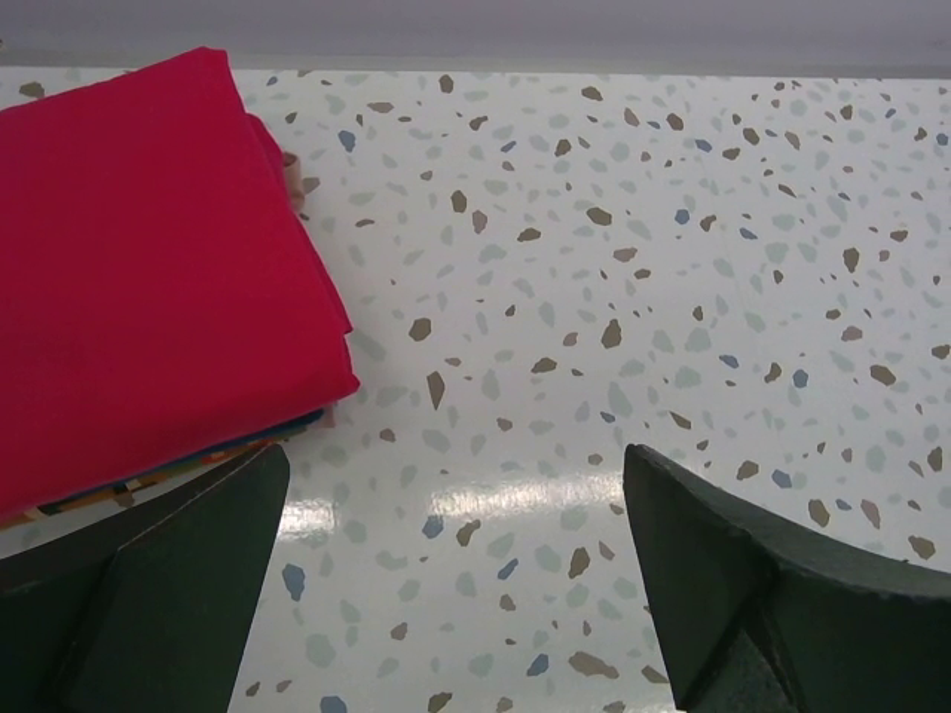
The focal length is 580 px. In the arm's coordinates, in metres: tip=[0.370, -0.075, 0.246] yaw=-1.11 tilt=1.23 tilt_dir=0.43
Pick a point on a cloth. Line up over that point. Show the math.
Cloth: pixel (173, 318)
Where the gripper would land: (430, 538)
Gap right in the picture ≈ -0.131 m
Gap up in the picture ≈ 0.092 m
Picture right, in the arm's axes = (cos(yaw), sin(yaw)) = (cos(-1.11), sin(-1.11)) = (0.445, -0.896)
Picture up, in the arm's axes = (-sin(yaw), cos(yaw)) = (0.896, 0.445)
Move = gap right × picture right + gap up × picture up = -0.131 × (0.445, -0.896) + 0.092 × (0.896, 0.445) = (0.024, 0.158) m
Target = tip + move = (0.370, -0.075) + (0.024, 0.158) = (0.394, 0.083) m
Length of the move = √(0.024² + 0.158²) = 0.160 m
Lined up before the move (within 0.02 m)? 0.160 ≥ 0.02, so no
